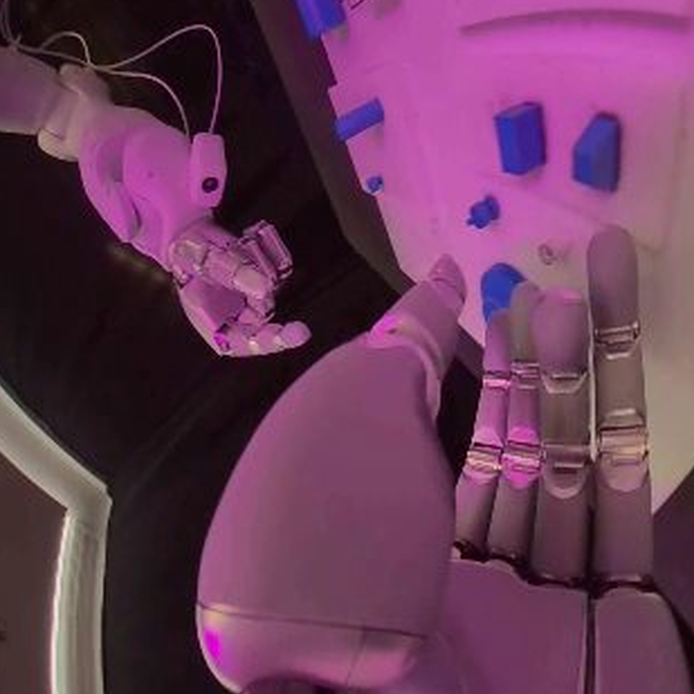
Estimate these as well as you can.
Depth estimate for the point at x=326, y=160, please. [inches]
22.0 inches
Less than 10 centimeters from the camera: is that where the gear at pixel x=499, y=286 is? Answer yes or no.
no
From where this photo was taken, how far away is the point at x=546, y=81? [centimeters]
8.9 centimeters
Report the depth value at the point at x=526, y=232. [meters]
0.158 meters
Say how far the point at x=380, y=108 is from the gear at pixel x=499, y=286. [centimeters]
14.6 centimeters
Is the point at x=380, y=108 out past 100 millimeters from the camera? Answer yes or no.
yes
